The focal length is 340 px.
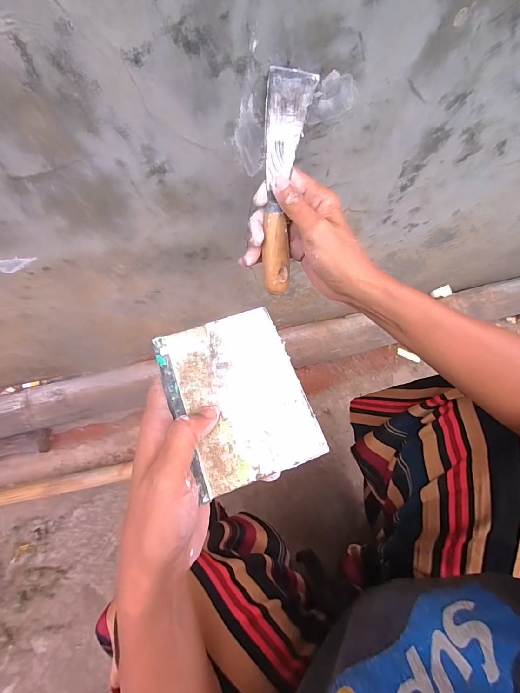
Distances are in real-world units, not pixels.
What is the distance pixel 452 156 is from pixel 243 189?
231 mm

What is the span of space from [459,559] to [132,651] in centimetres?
34.6

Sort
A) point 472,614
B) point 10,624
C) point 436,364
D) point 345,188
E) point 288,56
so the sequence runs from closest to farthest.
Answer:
point 472,614 < point 288,56 < point 436,364 < point 345,188 < point 10,624

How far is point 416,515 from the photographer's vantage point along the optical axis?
404mm

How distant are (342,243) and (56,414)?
545mm

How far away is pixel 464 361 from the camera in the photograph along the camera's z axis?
301 millimetres

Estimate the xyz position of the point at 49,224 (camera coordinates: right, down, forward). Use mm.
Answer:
(-186, -107, 300)

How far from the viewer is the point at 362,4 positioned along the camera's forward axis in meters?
0.211

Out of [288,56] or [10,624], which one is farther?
[10,624]

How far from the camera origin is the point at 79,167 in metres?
0.259

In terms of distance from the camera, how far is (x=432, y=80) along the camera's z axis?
0.894 ft

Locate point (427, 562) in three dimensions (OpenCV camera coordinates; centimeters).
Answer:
(19.3, 24.9, 39.1)

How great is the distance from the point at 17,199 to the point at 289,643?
444mm

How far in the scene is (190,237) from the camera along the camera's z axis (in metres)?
0.366

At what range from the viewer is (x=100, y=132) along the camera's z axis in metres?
0.240

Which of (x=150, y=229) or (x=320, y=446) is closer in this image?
(x=320, y=446)

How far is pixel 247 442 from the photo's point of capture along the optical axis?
220mm

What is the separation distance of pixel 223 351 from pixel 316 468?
486mm

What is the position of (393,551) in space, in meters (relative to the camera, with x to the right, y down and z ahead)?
(0.166, 0.255, 0.422)

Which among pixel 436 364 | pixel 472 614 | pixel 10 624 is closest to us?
pixel 472 614

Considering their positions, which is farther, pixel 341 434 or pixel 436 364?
pixel 341 434

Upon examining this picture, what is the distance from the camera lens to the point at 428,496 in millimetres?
385

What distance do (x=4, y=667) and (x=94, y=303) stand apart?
0.557 metres
